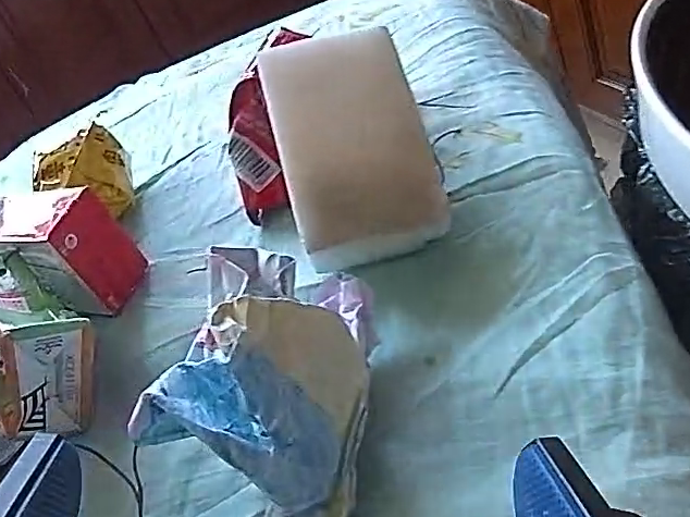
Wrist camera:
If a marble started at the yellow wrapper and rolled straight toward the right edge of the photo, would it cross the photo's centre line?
yes

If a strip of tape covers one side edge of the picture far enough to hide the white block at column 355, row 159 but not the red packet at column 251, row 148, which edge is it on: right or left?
right

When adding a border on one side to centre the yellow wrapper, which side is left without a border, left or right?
right

